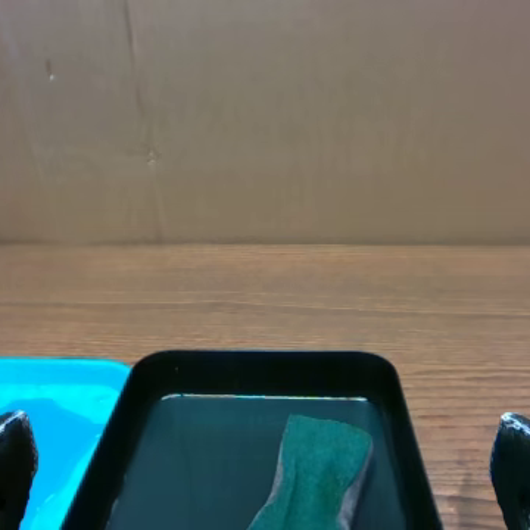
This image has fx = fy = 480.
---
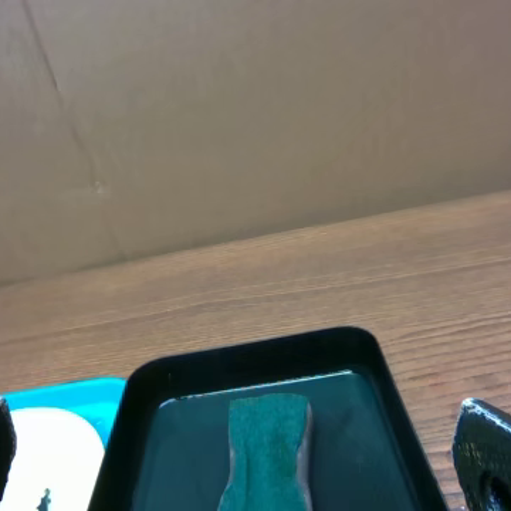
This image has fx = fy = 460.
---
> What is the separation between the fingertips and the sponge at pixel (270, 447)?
201 millimetres.
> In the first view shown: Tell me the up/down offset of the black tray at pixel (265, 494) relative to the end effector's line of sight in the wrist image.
Down 179 millimetres.
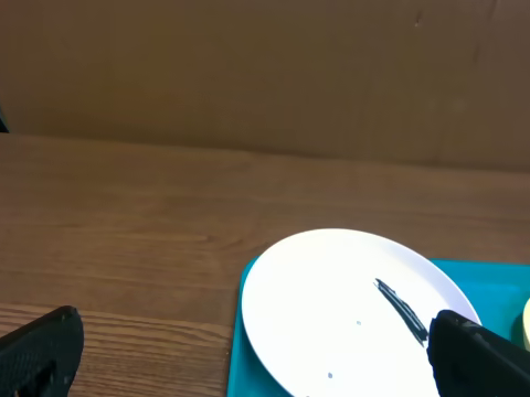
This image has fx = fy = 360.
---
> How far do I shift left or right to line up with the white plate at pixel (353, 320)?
Right 82 millimetres.
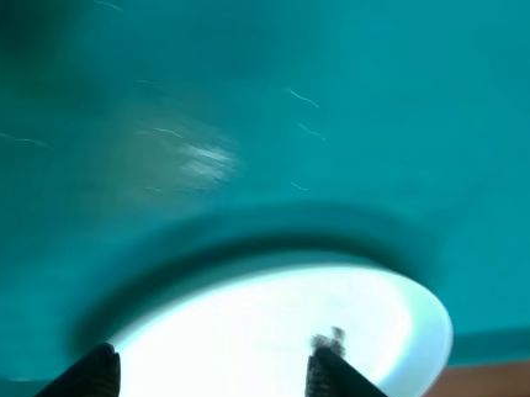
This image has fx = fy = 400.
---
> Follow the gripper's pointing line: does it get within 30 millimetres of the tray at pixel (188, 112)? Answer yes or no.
No.
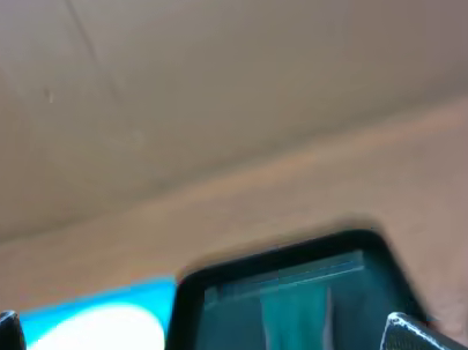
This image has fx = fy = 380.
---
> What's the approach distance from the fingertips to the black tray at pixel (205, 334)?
182 millimetres.
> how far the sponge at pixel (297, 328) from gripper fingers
233 millimetres.
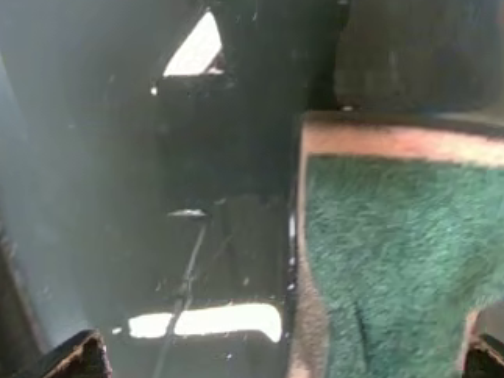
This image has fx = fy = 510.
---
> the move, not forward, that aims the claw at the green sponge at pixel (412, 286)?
Right 28 millimetres; up 4 millimetres.
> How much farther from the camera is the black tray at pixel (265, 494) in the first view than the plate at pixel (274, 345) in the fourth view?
91 millimetres.
